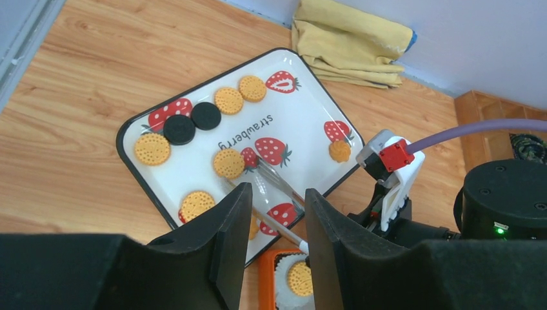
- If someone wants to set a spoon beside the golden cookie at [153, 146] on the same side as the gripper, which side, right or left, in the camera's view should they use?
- Right
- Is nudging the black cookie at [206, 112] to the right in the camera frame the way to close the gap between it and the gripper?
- Yes
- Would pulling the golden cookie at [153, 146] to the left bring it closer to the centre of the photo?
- No
